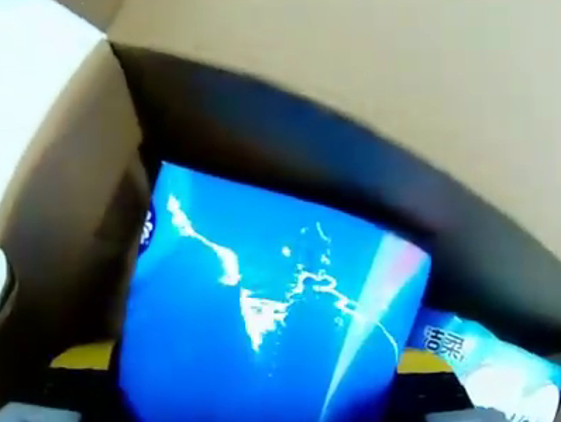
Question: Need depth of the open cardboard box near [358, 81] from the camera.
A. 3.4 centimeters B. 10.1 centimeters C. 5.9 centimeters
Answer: C

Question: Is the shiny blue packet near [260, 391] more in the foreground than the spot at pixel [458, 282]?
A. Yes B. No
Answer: A

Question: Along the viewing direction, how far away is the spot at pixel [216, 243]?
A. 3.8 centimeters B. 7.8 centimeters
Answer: B

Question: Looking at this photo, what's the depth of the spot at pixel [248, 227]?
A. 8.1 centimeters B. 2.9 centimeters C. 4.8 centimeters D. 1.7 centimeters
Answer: A

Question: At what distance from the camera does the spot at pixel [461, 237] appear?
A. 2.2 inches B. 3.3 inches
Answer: B

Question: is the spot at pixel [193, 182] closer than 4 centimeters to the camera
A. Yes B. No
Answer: B

